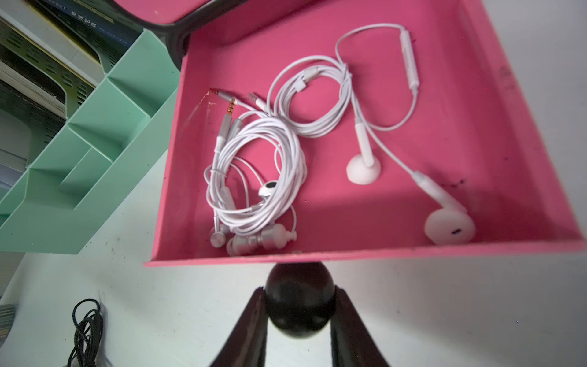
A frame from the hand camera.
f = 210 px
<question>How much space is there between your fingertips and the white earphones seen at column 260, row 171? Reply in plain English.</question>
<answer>The fingertips are 7.8 cm from the white earphones seen at column 260, row 171.</answer>
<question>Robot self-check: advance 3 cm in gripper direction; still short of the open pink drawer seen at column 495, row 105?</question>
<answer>no</answer>
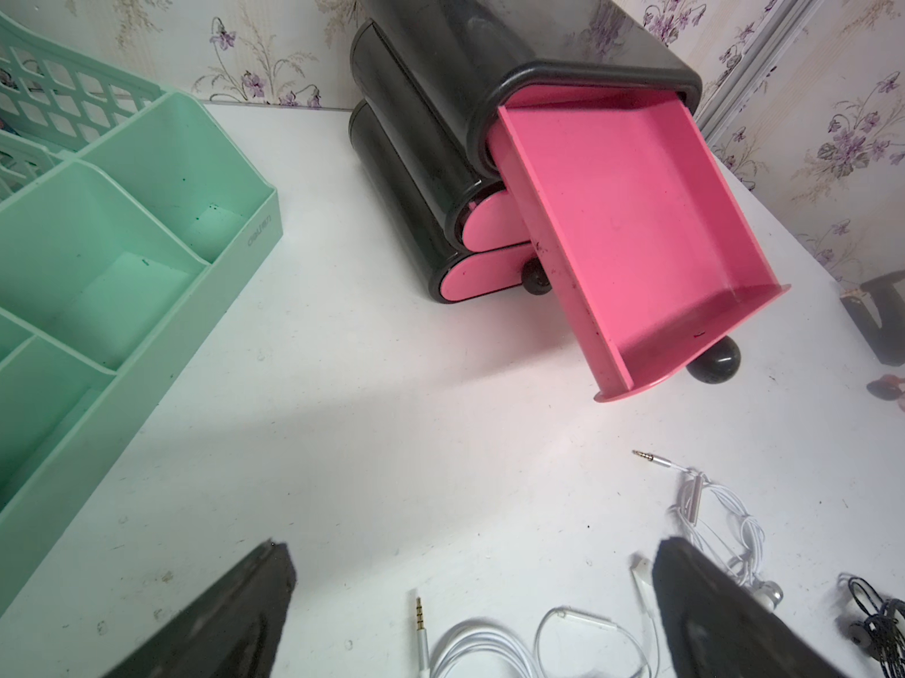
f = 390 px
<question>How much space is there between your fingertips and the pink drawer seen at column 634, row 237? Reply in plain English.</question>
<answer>The fingertips are 22.5 cm from the pink drawer seen at column 634, row 237.</answer>
